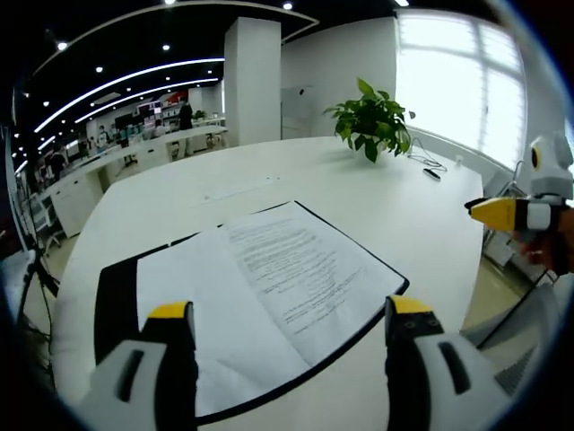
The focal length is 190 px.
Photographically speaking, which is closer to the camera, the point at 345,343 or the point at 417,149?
the point at 345,343

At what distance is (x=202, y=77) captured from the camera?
4678 millimetres

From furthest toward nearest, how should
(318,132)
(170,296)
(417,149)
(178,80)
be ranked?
(178,80), (318,132), (417,149), (170,296)

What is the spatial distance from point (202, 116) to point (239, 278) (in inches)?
222.81

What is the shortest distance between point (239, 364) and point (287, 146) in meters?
1.00

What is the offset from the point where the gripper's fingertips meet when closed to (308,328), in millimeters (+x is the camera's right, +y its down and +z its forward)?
(18, 70, 73)

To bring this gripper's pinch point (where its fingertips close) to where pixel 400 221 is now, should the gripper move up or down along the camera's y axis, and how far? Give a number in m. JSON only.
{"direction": "up", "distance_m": 0.045}

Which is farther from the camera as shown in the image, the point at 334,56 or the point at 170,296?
the point at 334,56

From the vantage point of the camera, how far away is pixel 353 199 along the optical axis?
0.47 m

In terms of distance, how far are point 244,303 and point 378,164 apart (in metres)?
0.79

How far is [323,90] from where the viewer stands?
258.3 centimetres

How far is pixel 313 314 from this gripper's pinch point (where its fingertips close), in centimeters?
11.0

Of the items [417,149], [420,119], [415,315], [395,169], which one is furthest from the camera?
[420,119]

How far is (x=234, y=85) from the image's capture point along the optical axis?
85.78 inches

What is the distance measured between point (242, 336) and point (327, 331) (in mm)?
97

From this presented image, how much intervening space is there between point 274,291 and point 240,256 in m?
0.09

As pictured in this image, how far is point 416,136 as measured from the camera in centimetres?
172.2

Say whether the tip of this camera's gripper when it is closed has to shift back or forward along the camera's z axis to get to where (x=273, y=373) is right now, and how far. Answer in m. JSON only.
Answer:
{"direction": "forward", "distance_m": 0.027}

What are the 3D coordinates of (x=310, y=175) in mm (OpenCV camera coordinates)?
(71, -131, 612)

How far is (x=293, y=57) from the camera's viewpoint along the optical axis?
2.77 metres

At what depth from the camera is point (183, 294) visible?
22.4 centimetres

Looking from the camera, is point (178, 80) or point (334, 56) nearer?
point (334, 56)

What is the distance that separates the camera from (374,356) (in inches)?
6.14

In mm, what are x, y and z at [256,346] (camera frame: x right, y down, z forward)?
(-37, 144, 169)

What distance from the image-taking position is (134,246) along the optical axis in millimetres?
303

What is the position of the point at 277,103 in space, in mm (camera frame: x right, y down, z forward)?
(-187, -1783, 2644)

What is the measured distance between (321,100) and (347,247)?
312.4 centimetres
